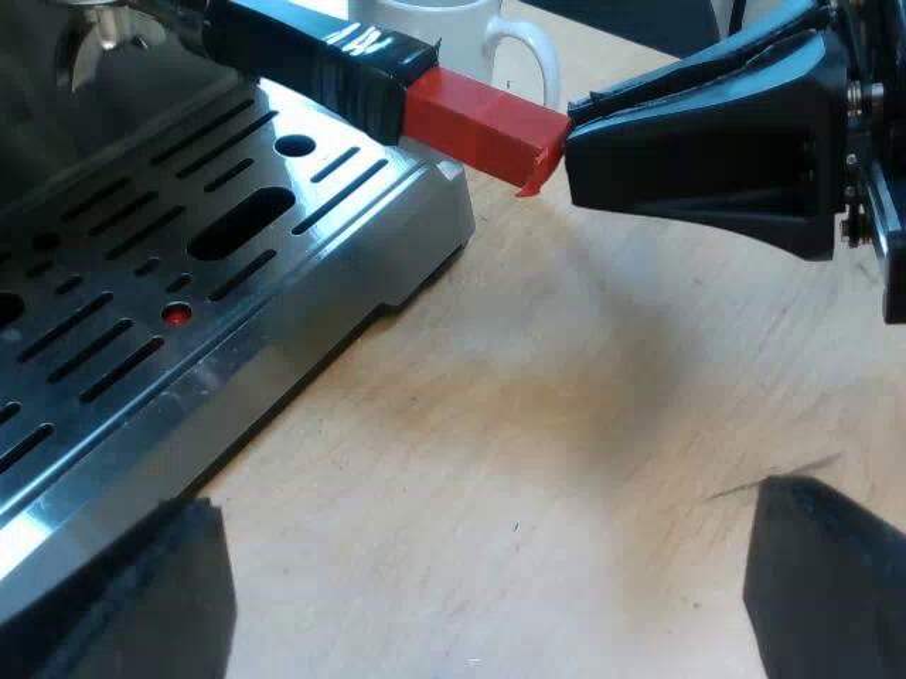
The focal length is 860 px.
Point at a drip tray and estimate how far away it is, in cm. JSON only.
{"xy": [177, 289], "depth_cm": 33.2}
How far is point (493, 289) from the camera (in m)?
0.429
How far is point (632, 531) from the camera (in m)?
0.341
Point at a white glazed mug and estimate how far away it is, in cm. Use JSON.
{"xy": [470, 28], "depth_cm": 43.5}
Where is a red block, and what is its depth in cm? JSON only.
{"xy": [499, 133], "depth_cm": 23.2}
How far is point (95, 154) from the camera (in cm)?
37.6
